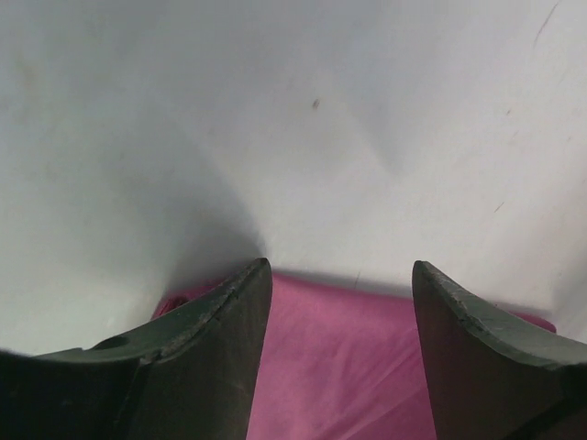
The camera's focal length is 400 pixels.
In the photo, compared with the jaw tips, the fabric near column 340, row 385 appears lower.
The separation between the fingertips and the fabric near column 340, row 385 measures 5 inches.
